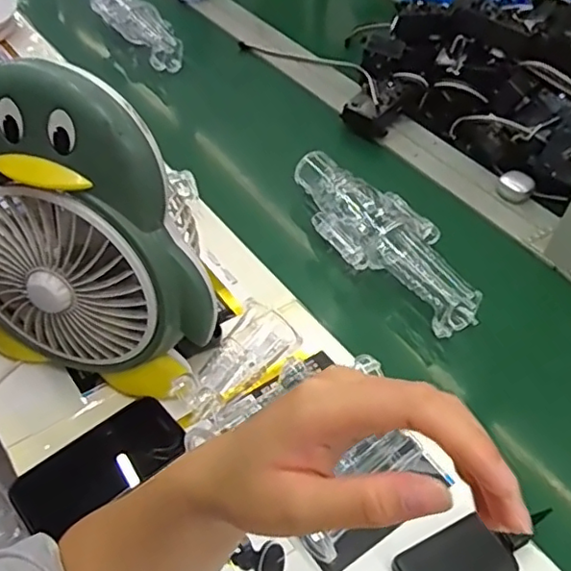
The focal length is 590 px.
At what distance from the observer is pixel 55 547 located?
1.236ft

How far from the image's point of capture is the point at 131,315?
0.494m

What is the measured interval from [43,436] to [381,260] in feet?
1.365

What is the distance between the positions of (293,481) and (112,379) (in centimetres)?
37.4

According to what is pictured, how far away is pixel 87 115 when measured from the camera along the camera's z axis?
40.5 cm

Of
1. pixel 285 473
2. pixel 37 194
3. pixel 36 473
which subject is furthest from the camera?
pixel 36 473

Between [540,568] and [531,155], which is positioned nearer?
[540,568]

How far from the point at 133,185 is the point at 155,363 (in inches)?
7.22

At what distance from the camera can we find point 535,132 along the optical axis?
855 millimetres

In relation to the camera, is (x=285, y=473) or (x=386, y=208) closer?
(x=285, y=473)

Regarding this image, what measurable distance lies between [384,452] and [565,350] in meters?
0.442

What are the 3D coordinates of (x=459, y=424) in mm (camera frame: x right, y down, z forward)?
(59, 47, 200)

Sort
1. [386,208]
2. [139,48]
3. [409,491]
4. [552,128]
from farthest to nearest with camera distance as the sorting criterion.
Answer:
[139,48], [552,128], [386,208], [409,491]

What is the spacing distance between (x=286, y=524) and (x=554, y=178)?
0.734 metres

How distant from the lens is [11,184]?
1.467 feet

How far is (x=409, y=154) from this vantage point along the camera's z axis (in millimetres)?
898

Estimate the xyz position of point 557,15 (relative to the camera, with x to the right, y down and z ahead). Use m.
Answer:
(0.382, -0.379, 0.877)

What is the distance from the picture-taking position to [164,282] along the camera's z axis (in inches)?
18.83

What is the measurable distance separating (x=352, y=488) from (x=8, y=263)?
39.8cm

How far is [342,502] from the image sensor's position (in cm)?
20.9

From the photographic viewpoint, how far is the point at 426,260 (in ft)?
2.293

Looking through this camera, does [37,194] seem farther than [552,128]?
No

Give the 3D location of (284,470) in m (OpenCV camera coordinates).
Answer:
(-0.001, 0.070, 0.222)
